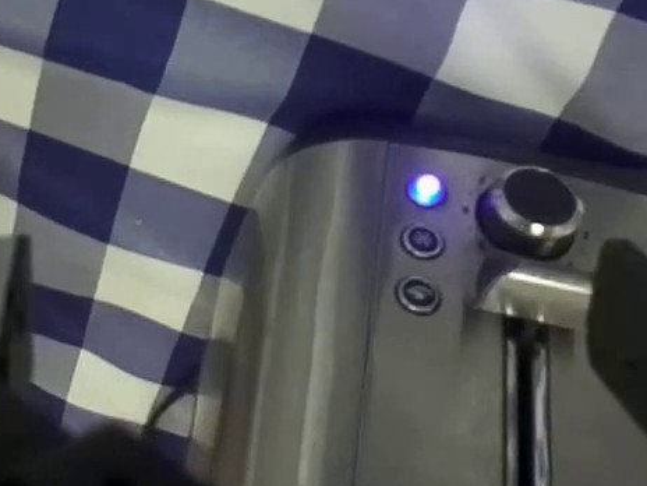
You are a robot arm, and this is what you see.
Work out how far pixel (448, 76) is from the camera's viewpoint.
12.8 inches
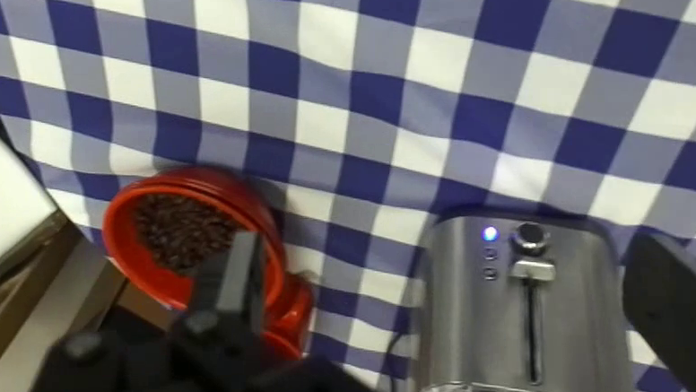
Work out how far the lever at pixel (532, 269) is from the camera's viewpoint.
19.1 inches
